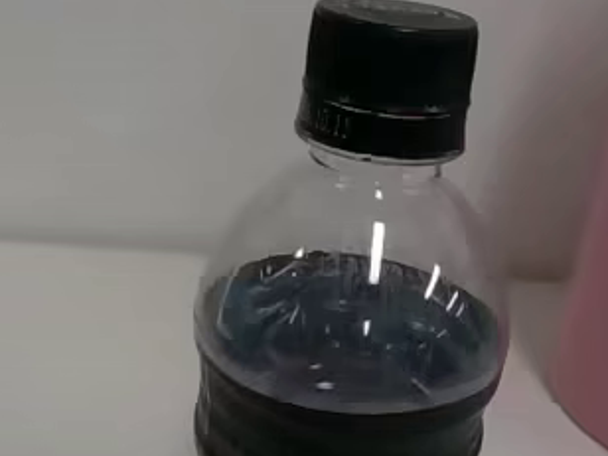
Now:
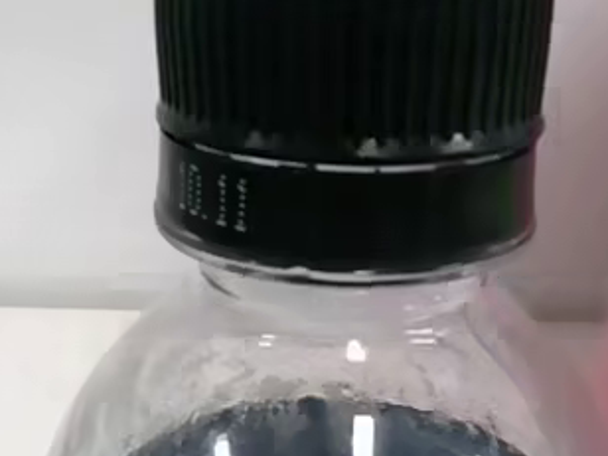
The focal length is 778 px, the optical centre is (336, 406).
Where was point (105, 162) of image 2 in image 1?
[173, 123]
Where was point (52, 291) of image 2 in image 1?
[116, 232]
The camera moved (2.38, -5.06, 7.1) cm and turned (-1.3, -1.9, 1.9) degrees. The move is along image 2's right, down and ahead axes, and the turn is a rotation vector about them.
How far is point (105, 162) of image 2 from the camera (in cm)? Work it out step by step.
Match in image 1: (173, 123)
Lens distortion: small
Corrected for the turn = (173, 123) rotated by (1.3, 1.9, -1.9) degrees = (189, 110)
Shift in x = 189 - 105 = 84 px
Pixels from centre = 189 - 336 = -147 px
Depth = (focal length * move right - pixels from centre * move ahead) / shift = (778 * 2.38 - (-147) * 7.1) / 84 = (1851.64 - (-1043.7)) / 84 = 2895.34 / 84 = 34.5 cm
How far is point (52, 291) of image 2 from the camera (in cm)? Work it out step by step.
Match in image 1: (116, 232)
Lens distortion: small
Corrected for the turn = (116, 232) rotated by (1.3, 1.9, -1.9) degrees = (137, 222)
Shift in x = 137 - 52 = 85 px
Pixels from centre = 137 - 336 = -199 px
Depth = (focal length * move right - pixels from centre * move ahead) / shift = (778 * 2.38 - (-199) * 7.1) / 85 = (1851.64 - (-1412.9)) / 85 = 3264.54 / 85 = 38.4 cm
